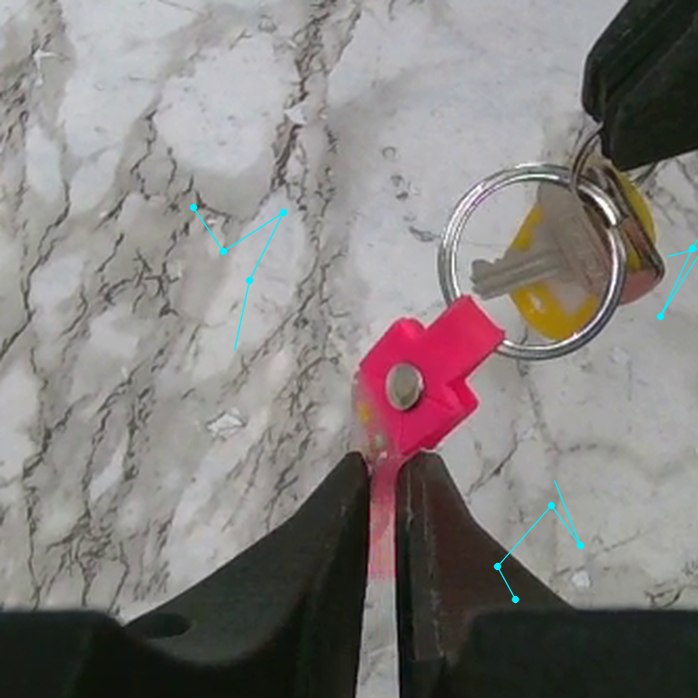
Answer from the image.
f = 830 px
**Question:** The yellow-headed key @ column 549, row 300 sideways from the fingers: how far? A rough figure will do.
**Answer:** About 3cm right.

